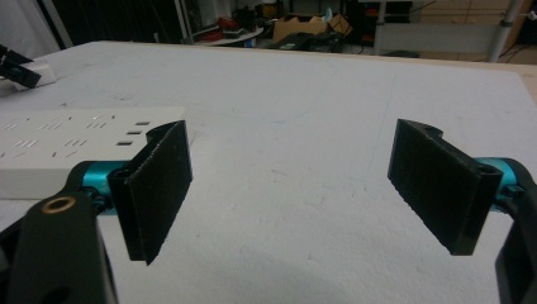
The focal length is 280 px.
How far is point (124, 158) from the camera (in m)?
0.181
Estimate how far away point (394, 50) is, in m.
1.636
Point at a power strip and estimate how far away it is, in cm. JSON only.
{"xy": [51, 139], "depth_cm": 21.0}
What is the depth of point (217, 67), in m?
0.404
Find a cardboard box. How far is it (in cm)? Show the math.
Position in the image: (295, 23)
Edges: (274, 31), (322, 20)
Apparent size = √((322 − 274)² + (31 − 20)²) = 49 px
True size ≈ 43.3 cm
Depth = focal length × true size / apparent size = 280 × 43.3 / 49 = 247.4 cm
